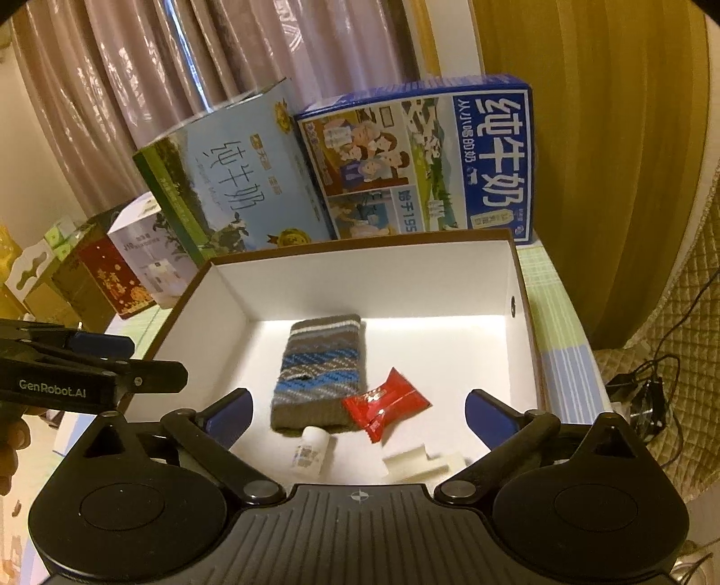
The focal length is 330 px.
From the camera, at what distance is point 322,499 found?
54mm

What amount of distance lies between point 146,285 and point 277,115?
0.375m

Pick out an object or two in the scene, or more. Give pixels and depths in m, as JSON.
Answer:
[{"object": "box", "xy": [351, 257], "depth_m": 0.339}, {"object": "knitted pouch", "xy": [322, 371], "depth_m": 0.346}, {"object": "small bottle", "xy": [311, 452], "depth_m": 0.282}]

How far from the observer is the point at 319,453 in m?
0.283

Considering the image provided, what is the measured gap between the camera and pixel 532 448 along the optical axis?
0.229ft

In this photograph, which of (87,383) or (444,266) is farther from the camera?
(444,266)

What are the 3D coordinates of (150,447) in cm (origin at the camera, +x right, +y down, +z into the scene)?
(-5.7, 3.7, 7.4)

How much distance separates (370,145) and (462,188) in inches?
5.01

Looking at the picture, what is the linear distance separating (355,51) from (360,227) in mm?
978

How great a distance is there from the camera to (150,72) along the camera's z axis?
0.916 meters

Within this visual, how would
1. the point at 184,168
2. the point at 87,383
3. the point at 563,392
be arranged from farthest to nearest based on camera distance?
the point at 184,168 > the point at 563,392 > the point at 87,383

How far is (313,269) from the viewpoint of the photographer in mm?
362

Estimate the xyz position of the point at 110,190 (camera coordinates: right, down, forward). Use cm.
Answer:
(-133.1, -64.6, 134.6)

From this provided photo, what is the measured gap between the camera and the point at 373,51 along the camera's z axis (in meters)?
0.951

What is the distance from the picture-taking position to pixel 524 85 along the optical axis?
0.277 meters

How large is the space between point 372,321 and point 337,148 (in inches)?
8.52

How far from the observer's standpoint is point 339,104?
1.121 ft

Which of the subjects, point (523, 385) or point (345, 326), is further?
point (345, 326)
